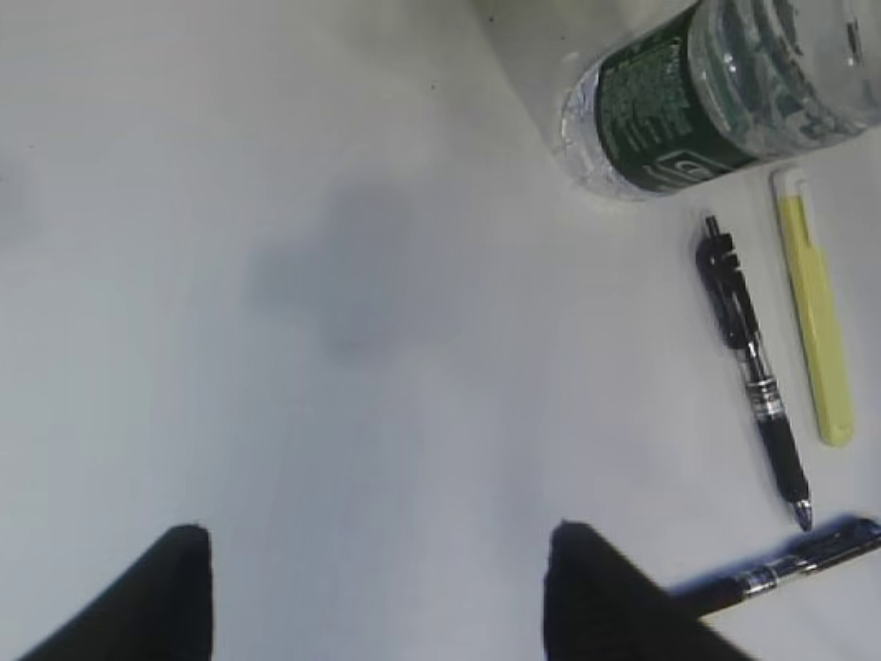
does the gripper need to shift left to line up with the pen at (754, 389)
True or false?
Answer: False
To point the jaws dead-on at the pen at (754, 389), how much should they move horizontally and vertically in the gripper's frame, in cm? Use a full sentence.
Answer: The sideways and vertical offset from the gripper's axis to the pen at (754, 389) is 16.5 centimetres right and 6.3 centimetres down.
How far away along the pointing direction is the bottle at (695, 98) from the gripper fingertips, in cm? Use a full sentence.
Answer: Along the gripper's pointing direction, the bottle at (695, 98) lies ahead of the fingertips by 16.8 centimetres.
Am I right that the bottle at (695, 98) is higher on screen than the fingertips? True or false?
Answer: True.
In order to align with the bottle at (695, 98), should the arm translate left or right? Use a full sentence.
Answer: To center on the bottle at (695, 98), the arm must translate right.
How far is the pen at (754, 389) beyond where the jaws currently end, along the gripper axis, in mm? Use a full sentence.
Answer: Along where the gripper points, the separation between its tips and the pen at (754, 389) is 229 millimetres.
